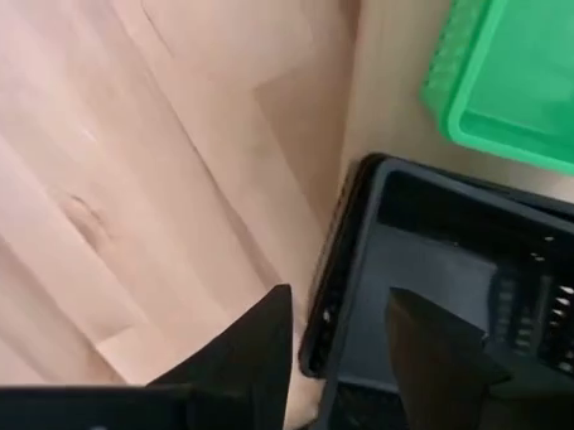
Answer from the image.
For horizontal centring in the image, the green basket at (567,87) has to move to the left.
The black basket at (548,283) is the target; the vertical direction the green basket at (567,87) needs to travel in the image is down.
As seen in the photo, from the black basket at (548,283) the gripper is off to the left.
